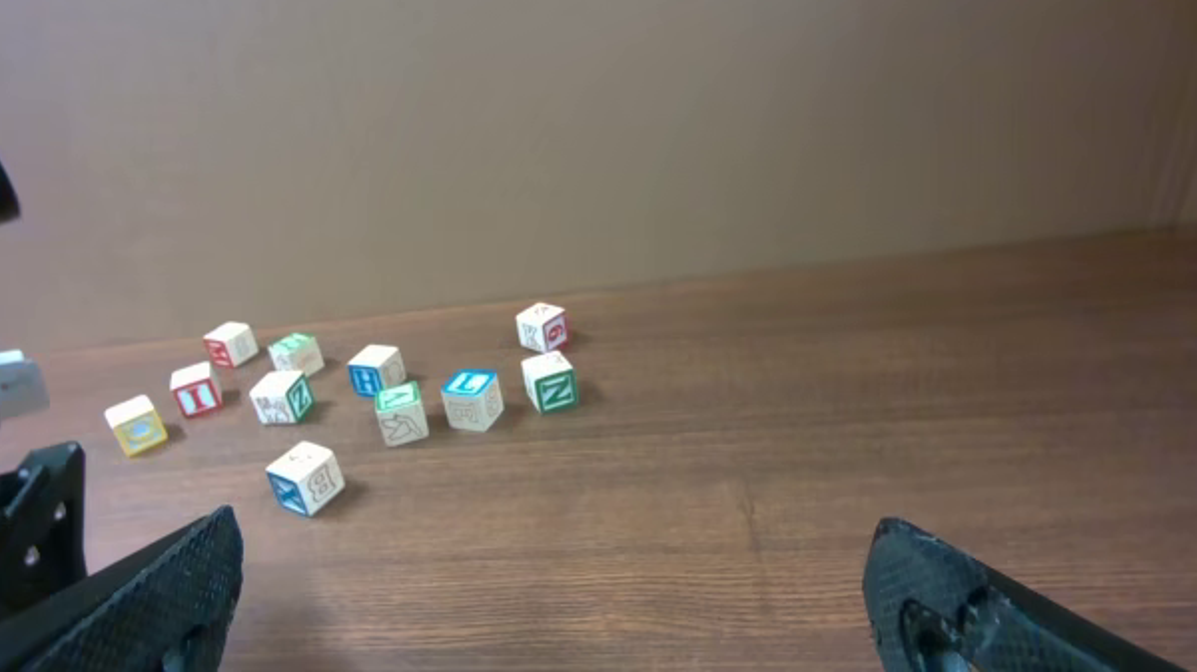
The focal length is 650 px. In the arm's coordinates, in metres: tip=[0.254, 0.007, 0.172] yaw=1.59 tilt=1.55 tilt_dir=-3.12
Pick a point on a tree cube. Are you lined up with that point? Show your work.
Tree cube: at (306, 479)
Spot straight below the gripper: below the image
Error right in the image ~ -0.172 m
Error up in the image ~ 0.232 m
Image right, in the arm's axes = (cos(yaw), sin(yaw)) = (cos(1.59), sin(1.59)) = (-0.019, 1.000)
Image up, in the arm's axes = (-sin(yaw), cos(yaw)) = (-1.000, -0.019)
Move = error right * image right + error up * image up = -0.172 * (-0.019, 1.000) + 0.232 * (-1.000, -0.019) = (-0.229, -0.176) m
Target = tip + move = (0.254, 0.007) + (-0.229, -0.176) = (0.025, -0.169) m
Length of the move = sqrt((-0.229)**2 + (-0.176)**2) = 0.289 m
Lined up (within 0.02 m)? 0.289 >= 0.02, so no
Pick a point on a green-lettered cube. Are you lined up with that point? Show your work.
Green-lettered cube: at (549, 371)
Spot straight below the gripper: below the image
Error right in the image ~ -0.026 m
Error up in the image ~ 0.319 m
Image right, in the arm's axes = (cos(yaw), sin(yaw)) = (cos(1.59), sin(1.59)) = (-0.019, 1.000)
Image up, in the arm's axes = (-sin(yaw), cos(yaw)) = (-1.000, -0.019)
Move = error right * image right + error up * image up = -0.026 * (-0.019, 1.000) + 0.319 * (-1.000, -0.019) = (-0.319, -0.032) m
Target = tip + move = (0.254, 0.007) + (-0.319, -0.032) = (-0.065, -0.025) m
Length of the move = sqrt((-0.319)**2 + (-0.032)**2) = 0.321 m
Lined up (within 0.02 m)? 0.321 >= 0.02, so no
